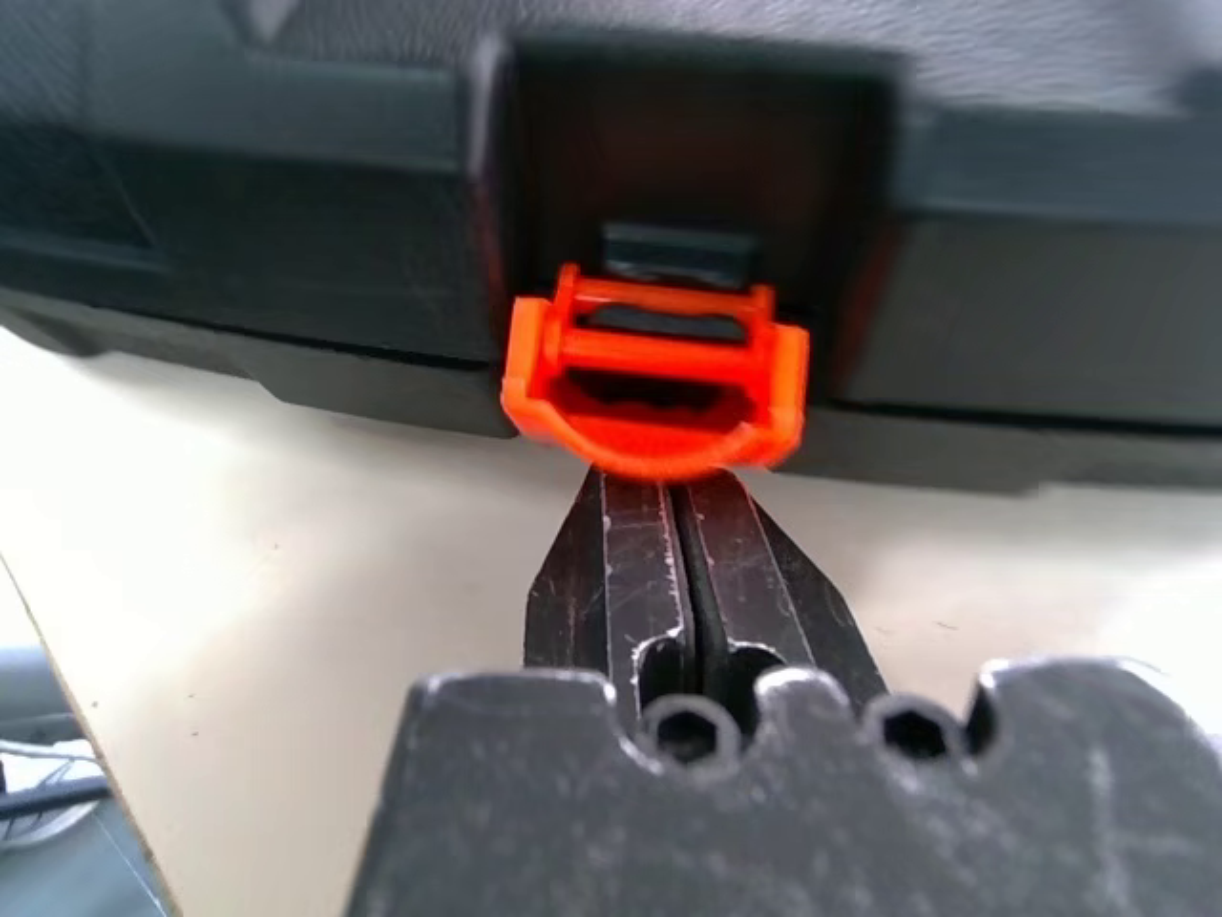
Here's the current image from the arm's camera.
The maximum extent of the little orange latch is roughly 2.8 cm.
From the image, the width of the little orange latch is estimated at 1.9 cm.
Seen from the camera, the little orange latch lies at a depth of 7.4 cm.
